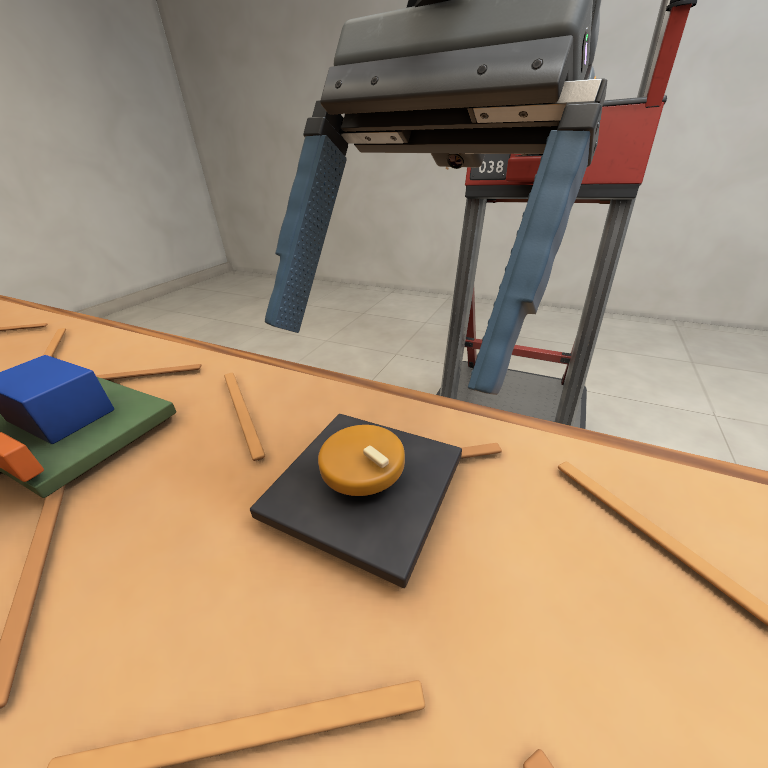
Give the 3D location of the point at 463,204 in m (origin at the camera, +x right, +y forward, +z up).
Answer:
(0.568, 2.553, 1.282)

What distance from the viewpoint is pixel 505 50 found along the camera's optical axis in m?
0.157

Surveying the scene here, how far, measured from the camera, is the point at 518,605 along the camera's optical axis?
0.733 ft

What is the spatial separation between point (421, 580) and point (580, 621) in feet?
0.317

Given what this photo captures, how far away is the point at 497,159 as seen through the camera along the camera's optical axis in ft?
3.177

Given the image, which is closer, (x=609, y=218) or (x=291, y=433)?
(x=291, y=433)

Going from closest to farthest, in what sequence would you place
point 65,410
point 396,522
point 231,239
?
1. point 396,522
2. point 65,410
3. point 231,239

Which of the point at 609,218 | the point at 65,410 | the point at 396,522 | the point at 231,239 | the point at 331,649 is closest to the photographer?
the point at 331,649

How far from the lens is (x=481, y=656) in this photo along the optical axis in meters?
0.202

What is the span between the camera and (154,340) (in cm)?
58.1

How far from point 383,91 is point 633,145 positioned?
97.5 cm

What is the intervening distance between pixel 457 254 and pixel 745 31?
168.3 cm

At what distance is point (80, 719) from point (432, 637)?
0.190 metres

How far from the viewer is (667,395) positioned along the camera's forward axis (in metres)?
1.669

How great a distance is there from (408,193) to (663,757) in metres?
2.982

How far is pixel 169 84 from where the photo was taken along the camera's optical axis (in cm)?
299.0

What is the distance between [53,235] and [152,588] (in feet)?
11.054

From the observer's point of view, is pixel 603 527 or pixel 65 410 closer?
pixel 603 527

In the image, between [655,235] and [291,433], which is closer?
[291,433]

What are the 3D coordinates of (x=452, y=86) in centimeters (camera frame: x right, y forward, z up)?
(3.2, 16.8, 14.0)

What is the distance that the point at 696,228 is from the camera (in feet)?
6.807

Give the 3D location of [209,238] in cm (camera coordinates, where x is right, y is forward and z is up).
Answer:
(-176.3, 361.2, 147.0)

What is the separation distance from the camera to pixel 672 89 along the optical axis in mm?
1846
